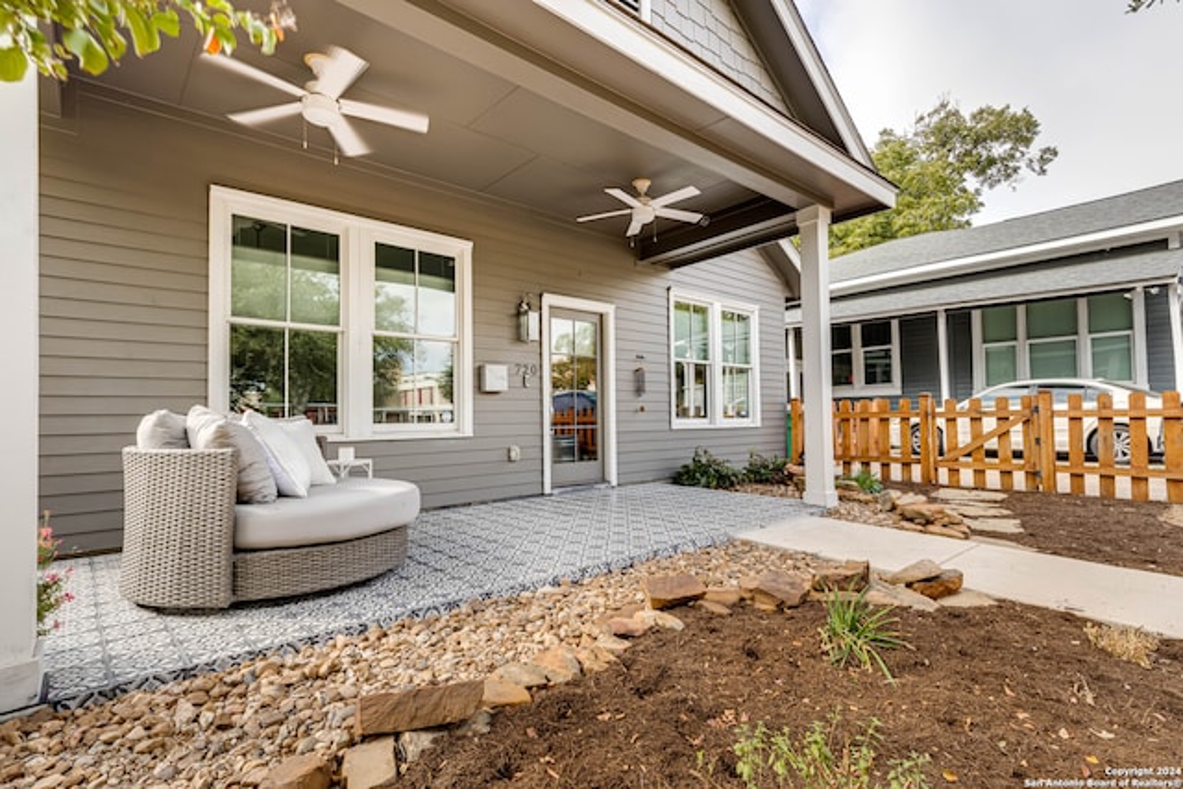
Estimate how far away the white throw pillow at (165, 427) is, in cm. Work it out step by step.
Opposite edges: (135, 429), (186, 429)
True size ≈ 23.7 cm
Apparent size = 186 − 135 = 51 px
Focal length ≈ 540 px
Depth = focal length × true size ÷ apparent size = 540 × 23.7 ÷ 51 = 250.9 cm
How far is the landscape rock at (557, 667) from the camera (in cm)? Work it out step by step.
Opposite edges: (542, 672), (577, 656)
True size ≈ 12.4 cm
Apparent size = √((577 − 542)² + (672 − 656)²) = 38 px
Depth = focal length × true size ÷ apparent size = 540 × 12.4 ÷ 38 = 176.2 cm
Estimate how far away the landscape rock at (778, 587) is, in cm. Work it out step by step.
Opposite edges: (757, 576), (807, 599)
True size ≈ 23.7 cm
Apparent size = √((807 − 757)² + (599 − 576)²) = 55 px
Depth = focal length × true size ÷ apparent size = 540 × 23.7 ÷ 55 = 232.7 cm
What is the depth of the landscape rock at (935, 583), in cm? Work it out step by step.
Opposite edges: (911, 590), (960, 571)
True size ≈ 24.4 cm
Apparent size = √((960 − 911)² + (590 − 571)²) = 53 px
Depth = focal length × true size ÷ apparent size = 540 × 24.4 ÷ 53 = 248.6 cm
